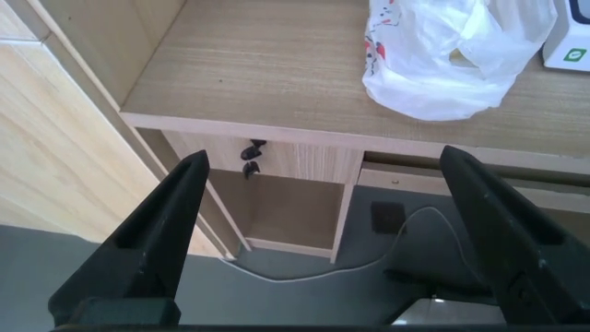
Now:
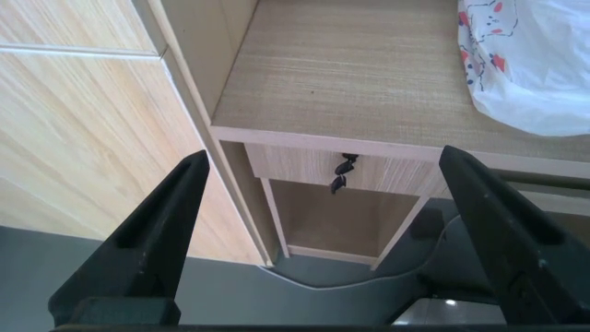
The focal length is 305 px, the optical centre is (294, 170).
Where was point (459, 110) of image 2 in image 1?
[355, 96]
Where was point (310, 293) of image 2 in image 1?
[269, 285]
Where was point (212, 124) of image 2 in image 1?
[121, 111]
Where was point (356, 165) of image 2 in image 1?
[265, 151]
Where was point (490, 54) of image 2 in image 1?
[377, 43]
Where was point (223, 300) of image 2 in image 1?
[184, 292]
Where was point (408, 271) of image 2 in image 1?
[367, 264]
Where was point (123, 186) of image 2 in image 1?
[60, 174]
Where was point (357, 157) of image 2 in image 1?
[265, 143]
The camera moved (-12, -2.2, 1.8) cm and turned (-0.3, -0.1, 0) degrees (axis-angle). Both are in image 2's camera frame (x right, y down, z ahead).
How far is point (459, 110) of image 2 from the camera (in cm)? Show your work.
Match in image 1: (355, 96)
Lens distortion: small
Without the rotation = (355, 96) rotated by (0.3, 0.1, 0) degrees = (356, 94)
Parallax in x = 356 - 459 = -103 px
Pixels from centre = 356 - 294 = 62 px
Depth = (focal length · move right - pixels from centre · move ahead) / parallax = (305 · (-12) - 62 · 1.8) / (-103) = (-3660 - 111.6) / (-103) = -3771.6 / (-103) = 36.6 cm
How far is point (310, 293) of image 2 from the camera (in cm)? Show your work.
Match in image 1: (269, 285)
Lens distortion: small
Without the rotation = (269, 285) rotated by (0.3, 0.1, 0) degrees = (270, 283)
Parallax in x = 270 - 310 = -40 px
Pixels from centre = 270 - 294 = -24 px
Depth = (focal length · move right - pixels from centre · move ahead) / parallax = (305 · (-12) - (-24) · 1.8) / (-40) = (-3660 - (-43.2)) / (-40) = -3616.8 / (-40) = 90.4 cm
